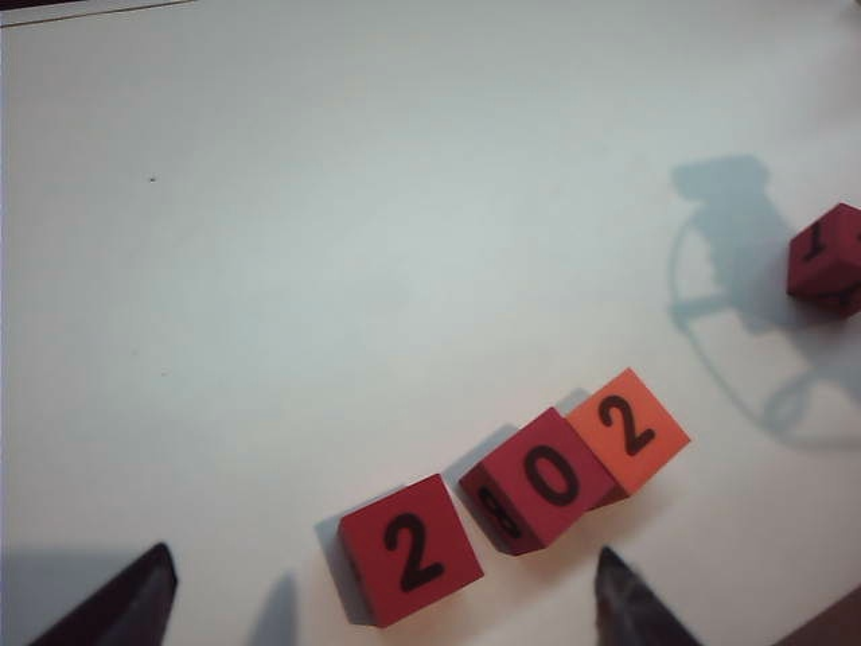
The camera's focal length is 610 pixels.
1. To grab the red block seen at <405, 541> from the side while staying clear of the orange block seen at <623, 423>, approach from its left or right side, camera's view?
Left
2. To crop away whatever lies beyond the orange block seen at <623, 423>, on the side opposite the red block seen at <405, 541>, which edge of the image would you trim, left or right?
Right
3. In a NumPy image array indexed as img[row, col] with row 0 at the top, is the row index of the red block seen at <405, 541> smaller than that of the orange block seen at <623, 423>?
No
